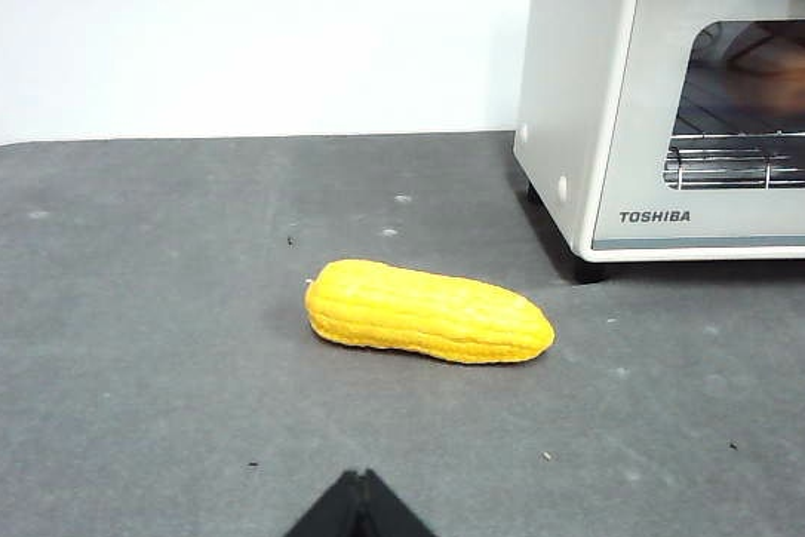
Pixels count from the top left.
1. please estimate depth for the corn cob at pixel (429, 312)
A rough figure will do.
The corn cob at pixel (429, 312) sits about 35 centimetres away.
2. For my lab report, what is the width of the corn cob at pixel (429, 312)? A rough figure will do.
About 4 centimetres across.
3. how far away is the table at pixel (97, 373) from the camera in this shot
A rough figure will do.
Approximately 36 centimetres.
